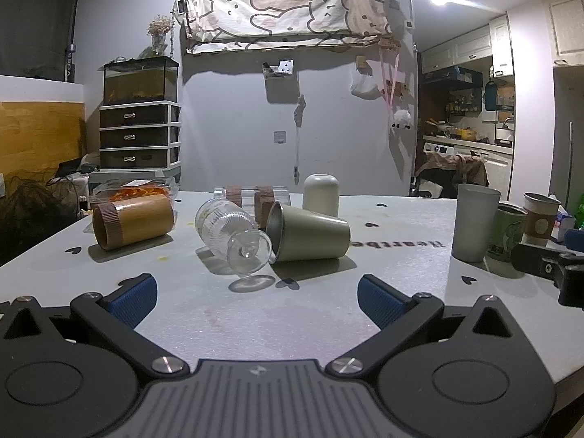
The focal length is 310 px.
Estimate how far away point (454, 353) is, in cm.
5.6
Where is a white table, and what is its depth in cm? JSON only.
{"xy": [217, 315], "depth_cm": 28.6}
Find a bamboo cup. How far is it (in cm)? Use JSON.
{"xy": [131, 220], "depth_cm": 42.6}
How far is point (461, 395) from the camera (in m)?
0.043
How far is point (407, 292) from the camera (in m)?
0.319
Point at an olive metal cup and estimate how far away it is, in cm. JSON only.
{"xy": [309, 238], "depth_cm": 37.9}
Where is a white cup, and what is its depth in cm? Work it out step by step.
Location: (321, 193)
Edge pixels: (303, 193), (339, 196)
Size in the image = sqrt((339 - 303)^2 + (196 - 193)^2) = 36 px
Physical size ≈ 6.0 cm
Distance from the camera = focal length * physical size / size in the image = 310 * 6.0 / 36 = 51.7 cm
